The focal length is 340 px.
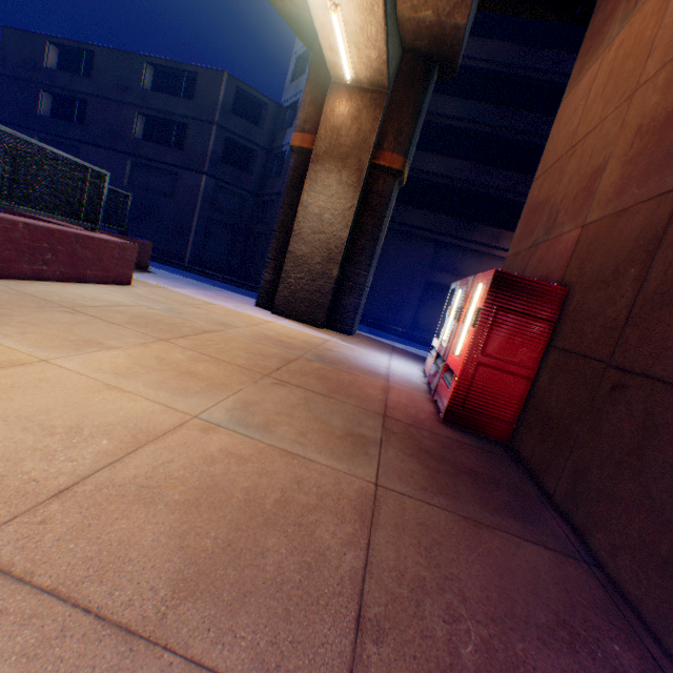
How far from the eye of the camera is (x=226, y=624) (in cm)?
127

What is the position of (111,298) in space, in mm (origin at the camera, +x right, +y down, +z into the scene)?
(-3943, -674, 5910)

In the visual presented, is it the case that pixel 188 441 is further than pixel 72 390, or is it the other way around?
pixel 72 390

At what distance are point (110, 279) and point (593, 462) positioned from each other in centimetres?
826

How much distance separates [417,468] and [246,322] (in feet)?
17.2

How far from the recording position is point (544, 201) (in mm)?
5699

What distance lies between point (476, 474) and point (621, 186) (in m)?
3.29

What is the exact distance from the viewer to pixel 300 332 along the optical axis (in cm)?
782

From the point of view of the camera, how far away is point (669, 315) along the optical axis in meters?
2.37

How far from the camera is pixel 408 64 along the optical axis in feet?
27.8

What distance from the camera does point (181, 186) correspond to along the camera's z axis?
21578mm

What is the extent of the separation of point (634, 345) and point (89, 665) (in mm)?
3578

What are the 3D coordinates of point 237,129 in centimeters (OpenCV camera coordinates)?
(-635, -1320, 2150)

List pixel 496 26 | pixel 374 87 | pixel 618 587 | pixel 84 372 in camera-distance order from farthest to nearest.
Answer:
pixel 496 26, pixel 374 87, pixel 84 372, pixel 618 587

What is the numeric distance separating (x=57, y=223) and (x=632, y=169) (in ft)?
31.8

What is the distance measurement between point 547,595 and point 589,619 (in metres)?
0.20

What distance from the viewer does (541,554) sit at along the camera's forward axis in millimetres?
2232

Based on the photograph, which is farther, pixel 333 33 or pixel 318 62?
pixel 318 62

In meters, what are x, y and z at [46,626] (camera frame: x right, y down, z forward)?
(-0.96, 0.96, 1.11)

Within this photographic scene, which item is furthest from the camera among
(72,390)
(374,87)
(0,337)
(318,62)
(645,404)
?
(318,62)

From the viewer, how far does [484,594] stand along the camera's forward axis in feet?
5.79

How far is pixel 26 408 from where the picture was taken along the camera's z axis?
221 centimetres

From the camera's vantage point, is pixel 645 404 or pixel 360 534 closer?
pixel 360 534
